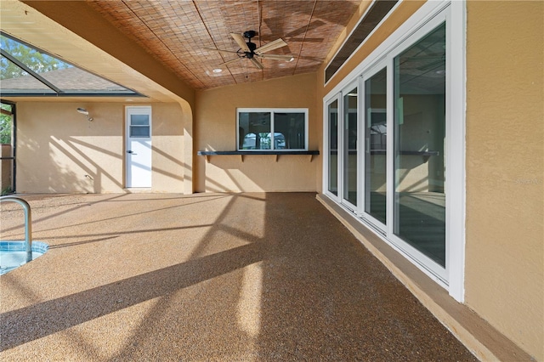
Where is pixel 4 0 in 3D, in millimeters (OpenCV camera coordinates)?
(-2163, -1462, 2082)

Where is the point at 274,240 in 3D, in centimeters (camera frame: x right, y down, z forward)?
(2, 68, 291)

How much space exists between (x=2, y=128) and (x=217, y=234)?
734cm

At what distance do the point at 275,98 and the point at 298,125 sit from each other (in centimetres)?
88

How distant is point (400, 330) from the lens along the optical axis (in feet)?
4.51

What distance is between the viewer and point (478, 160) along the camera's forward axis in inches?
54.0

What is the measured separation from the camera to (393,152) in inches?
96.1

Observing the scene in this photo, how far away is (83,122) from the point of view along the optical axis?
6.36 m

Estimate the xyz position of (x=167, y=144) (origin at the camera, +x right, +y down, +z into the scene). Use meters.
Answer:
(-2.61, -0.90, 6.40)

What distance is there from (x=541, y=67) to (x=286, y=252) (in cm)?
213

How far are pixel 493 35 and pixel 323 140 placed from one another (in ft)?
14.5

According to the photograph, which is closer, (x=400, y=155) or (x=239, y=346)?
(x=239, y=346)

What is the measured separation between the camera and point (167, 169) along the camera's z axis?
21.1 ft

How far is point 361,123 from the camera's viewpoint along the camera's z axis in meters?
3.32

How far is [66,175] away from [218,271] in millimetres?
6365

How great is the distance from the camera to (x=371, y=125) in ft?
10.1

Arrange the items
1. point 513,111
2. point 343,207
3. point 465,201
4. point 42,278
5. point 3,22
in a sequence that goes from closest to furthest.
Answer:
1. point 513,111
2. point 465,201
3. point 42,278
4. point 3,22
5. point 343,207

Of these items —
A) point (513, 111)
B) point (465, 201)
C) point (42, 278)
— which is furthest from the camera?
point (42, 278)

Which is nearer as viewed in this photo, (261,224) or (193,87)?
(261,224)

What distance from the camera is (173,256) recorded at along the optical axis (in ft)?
8.14

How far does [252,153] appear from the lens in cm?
620

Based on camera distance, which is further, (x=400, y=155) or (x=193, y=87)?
(x=193, y=87)

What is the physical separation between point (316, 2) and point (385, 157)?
2194mm
